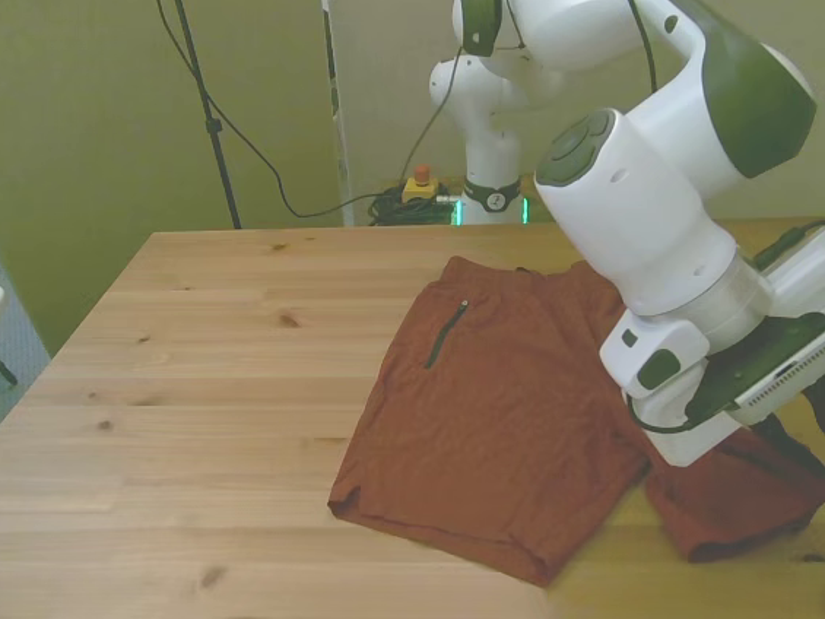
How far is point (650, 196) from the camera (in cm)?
37.0
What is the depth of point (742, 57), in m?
0.401
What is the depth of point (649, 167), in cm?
37.1
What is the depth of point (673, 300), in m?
0.390
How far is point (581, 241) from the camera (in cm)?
40.1
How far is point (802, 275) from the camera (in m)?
0.405
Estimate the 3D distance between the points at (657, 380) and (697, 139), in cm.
17.6
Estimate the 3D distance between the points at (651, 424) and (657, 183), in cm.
18.3
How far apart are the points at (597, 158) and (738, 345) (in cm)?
17.0
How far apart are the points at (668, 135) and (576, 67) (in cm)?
20.6
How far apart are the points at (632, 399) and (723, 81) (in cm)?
23.7
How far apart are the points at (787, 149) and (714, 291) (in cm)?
12.0
